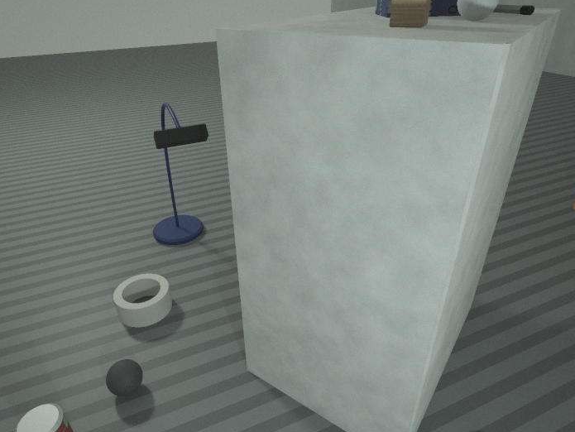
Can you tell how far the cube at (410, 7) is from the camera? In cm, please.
Approx. 38.3 centimeters
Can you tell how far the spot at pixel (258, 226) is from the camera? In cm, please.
Approx. 51.2 centimeters
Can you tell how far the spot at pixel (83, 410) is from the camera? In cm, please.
Approx. 62.5 centimeters
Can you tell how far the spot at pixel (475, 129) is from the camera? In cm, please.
Approx. 31.6 centimeters
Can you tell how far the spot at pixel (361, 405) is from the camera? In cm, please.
Approx. 54.8 centimeters
